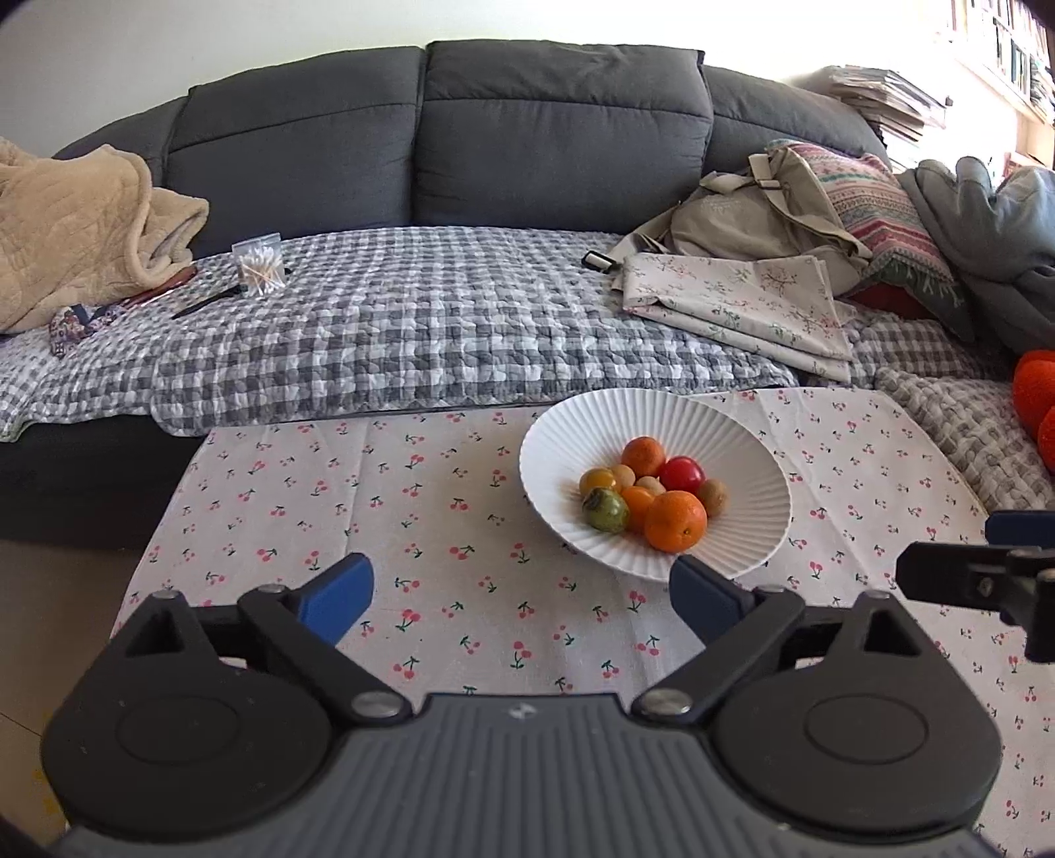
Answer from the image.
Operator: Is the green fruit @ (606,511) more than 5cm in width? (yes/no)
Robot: no
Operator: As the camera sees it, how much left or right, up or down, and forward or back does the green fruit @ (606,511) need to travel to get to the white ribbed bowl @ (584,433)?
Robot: left 0.4cm / up 5.4cm / forward 8.9cm
